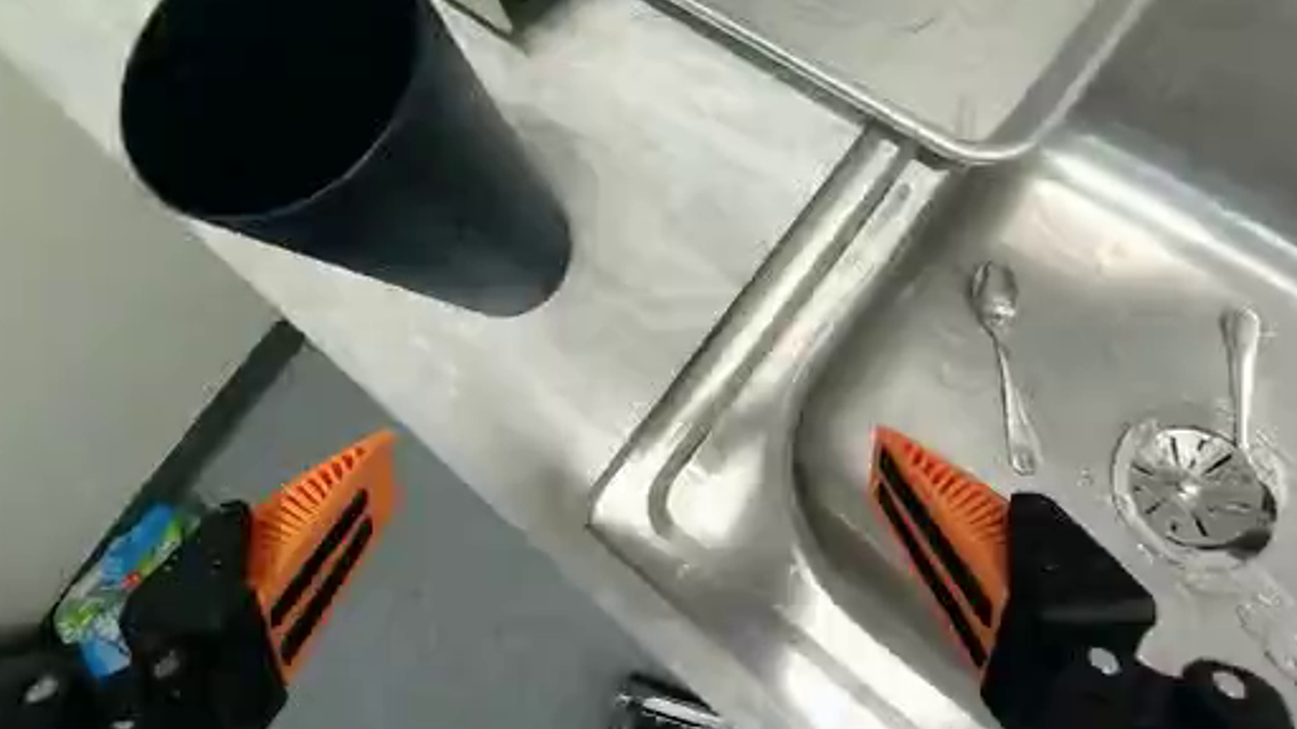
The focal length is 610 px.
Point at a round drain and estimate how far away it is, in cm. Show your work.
Location: (1194, 494)
Opposite edges: (1189, 550), (1204, 429)
Size in pixels = √((1204 - 1189)² + (550 - 429)²) = 122 px
Actual size ≈ 8.7 cm
Depth = focal length · actual size / size in pixels = 610 · 8.7 / 122 = 43.5 cm
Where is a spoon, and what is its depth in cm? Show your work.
Location: (991, 282)
Opposite edges: (989, 261), (1019, 474)
Size in pixels = √((1019 - 989)² + (474 - 261)²) = 215 px
Actual size ≈ 16.2 cm
Depth = focal length · actual size / size in pixels = 610 · 16.2 / 215 = 46.0 cm
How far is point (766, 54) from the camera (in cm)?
30.2
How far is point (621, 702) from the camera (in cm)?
104.5
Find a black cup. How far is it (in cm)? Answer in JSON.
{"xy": [305, 110], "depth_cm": 21.2}
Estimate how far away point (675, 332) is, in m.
0.30
